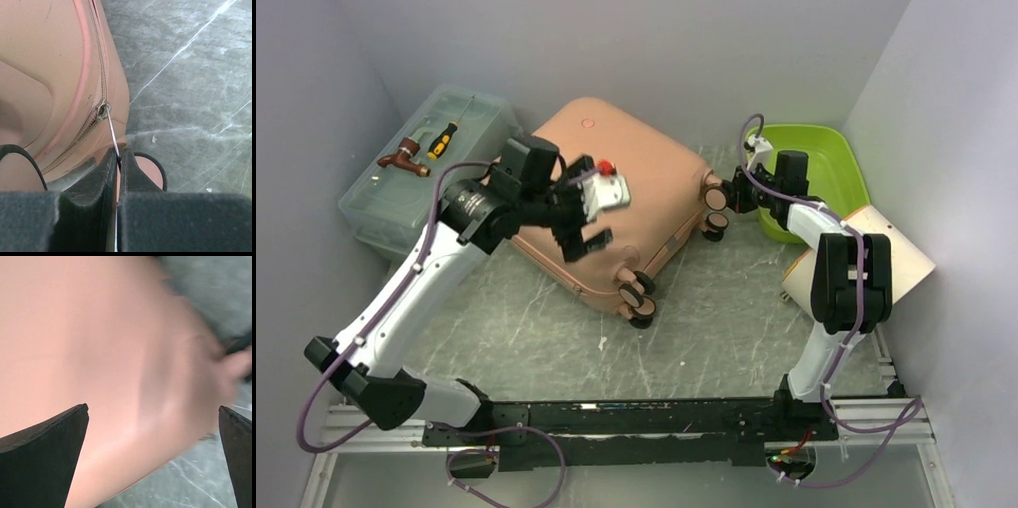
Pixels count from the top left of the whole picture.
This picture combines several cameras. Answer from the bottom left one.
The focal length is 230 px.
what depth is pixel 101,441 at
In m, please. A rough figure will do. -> 0.25 metres
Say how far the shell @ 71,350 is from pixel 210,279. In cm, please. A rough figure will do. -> 32 centimetres
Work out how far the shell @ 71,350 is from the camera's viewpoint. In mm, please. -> 272 millimetres
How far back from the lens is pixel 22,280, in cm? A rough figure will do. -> 31 centimetres
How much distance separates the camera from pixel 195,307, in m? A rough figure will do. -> 0.43 metres
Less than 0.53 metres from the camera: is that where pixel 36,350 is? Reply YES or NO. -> YES
